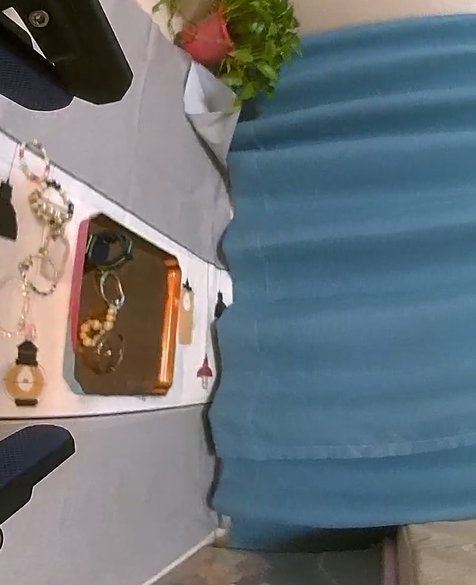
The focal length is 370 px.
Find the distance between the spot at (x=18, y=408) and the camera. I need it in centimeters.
about 35.7 centimetres
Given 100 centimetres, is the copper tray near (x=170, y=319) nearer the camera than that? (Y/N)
Y
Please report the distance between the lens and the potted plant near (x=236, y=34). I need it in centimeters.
about 76.2 centimetres
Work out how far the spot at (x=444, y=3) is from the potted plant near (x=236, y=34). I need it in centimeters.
about 67.0 centimetres
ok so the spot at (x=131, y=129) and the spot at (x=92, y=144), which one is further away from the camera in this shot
the spot at (x=131, y=129)
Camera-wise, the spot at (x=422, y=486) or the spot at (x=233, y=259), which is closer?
the spot at (x=422, y=486)
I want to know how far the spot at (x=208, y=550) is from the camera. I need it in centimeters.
about 73.9 centimetres
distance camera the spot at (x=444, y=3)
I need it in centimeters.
about 73.2 centimetres
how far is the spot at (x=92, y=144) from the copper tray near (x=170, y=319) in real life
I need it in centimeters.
about 34.3 centimetres
